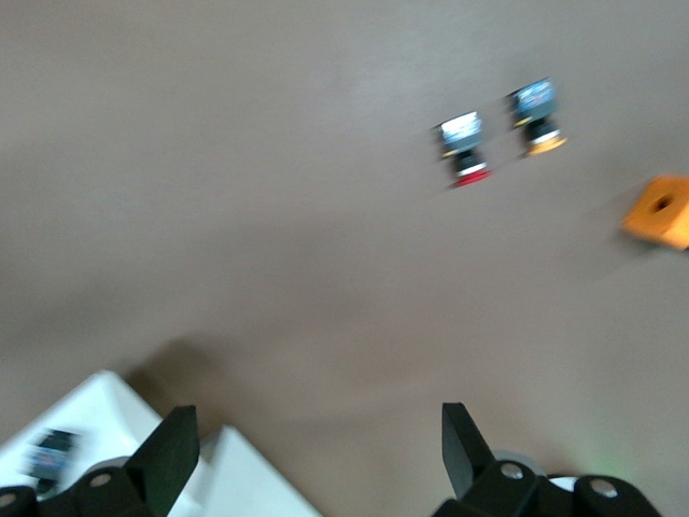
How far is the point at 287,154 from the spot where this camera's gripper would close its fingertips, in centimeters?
37.9

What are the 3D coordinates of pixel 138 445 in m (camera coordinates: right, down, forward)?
(-0.241, 0.214, 0.477)

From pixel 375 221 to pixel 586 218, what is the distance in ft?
0.89

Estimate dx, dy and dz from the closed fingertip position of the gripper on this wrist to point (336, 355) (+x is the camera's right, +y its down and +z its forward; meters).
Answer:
(-0.003, 0.068, 0.393)

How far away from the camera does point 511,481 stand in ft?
0.33

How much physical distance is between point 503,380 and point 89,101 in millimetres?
626

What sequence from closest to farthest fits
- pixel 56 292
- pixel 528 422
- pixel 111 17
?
pixel 111 17
pixel 56 292
pixel 528 422

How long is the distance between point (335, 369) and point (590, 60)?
49.1 cm

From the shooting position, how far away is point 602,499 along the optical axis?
9.2 centimetres

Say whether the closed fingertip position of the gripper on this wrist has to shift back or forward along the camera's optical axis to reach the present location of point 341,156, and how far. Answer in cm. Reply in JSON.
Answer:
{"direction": "forward", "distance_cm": 33.0}

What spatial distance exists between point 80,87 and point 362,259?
0.38 meters

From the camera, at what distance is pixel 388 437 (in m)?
0.59

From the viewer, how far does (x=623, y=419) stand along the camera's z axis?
1.997 feet

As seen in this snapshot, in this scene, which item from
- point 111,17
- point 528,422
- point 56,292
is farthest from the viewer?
point 528,422

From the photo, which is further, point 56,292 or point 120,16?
point 56,292

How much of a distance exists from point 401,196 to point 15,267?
47.9 cm

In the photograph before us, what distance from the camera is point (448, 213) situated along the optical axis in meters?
0.52

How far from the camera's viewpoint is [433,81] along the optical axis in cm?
47.8

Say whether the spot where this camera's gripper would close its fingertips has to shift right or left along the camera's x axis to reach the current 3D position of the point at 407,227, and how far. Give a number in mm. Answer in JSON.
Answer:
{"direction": "right", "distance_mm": 86}

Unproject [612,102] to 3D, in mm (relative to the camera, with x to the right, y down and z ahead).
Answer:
(317, -189, 494)

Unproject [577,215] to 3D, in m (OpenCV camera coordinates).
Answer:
(0.294, -0.056, 0.527)

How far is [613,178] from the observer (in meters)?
0.52

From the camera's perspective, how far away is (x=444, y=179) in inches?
19.96

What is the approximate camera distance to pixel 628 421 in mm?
610

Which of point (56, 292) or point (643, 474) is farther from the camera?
point (643, 474)

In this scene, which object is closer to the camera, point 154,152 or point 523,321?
point 154,152

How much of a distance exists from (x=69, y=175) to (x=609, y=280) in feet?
2.26
